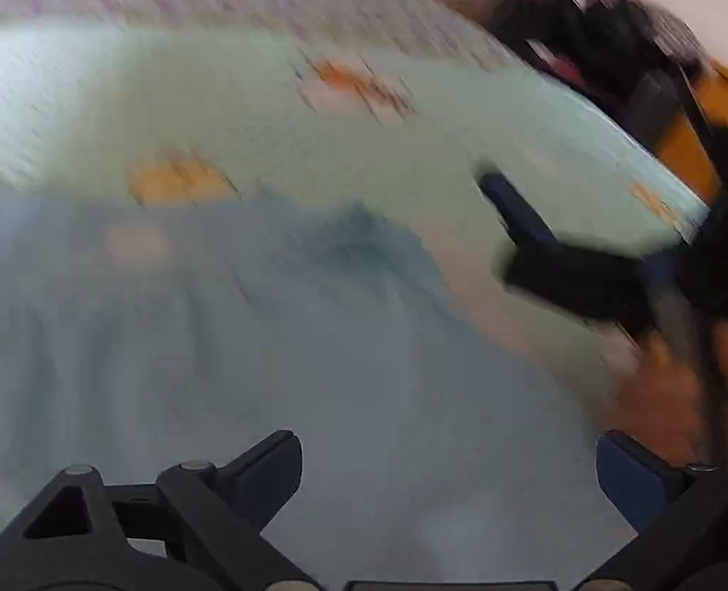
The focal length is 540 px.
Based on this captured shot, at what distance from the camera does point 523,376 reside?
0.29m

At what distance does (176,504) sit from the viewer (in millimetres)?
84

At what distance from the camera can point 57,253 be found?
242 mm

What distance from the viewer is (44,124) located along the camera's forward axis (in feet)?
1.10

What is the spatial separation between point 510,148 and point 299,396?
1.395 ft

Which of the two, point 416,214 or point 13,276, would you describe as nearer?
point 13,276

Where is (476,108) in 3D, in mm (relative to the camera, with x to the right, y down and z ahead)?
(131, -228, 615)

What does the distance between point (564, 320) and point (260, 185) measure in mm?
227

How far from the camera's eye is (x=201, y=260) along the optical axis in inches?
10.78

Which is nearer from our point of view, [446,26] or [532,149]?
[532,149]

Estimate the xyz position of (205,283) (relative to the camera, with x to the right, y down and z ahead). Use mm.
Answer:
(-79, -6, 258)

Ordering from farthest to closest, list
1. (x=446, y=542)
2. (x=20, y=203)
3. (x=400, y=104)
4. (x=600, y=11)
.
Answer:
1. (x=600, y=11)
2. (x=400, y=104)
3. (x=20, y=203)
4. (x=446, y=542)

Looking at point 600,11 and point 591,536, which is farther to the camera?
point 600,11

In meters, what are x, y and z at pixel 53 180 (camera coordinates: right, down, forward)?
(-0.200, -0.072, 0.295)

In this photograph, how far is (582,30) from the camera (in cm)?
150.4

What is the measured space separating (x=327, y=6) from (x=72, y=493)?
34.09 inches

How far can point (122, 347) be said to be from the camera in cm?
21.3

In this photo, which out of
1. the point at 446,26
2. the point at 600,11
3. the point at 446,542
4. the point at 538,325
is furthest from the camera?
the point at 600,11

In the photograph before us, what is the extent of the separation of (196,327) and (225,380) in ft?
0.10

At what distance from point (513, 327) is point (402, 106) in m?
0.31

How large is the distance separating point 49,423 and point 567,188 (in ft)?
1.67

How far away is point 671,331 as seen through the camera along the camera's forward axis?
22.3 centimetres

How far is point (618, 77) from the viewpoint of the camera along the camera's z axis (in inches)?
56.05
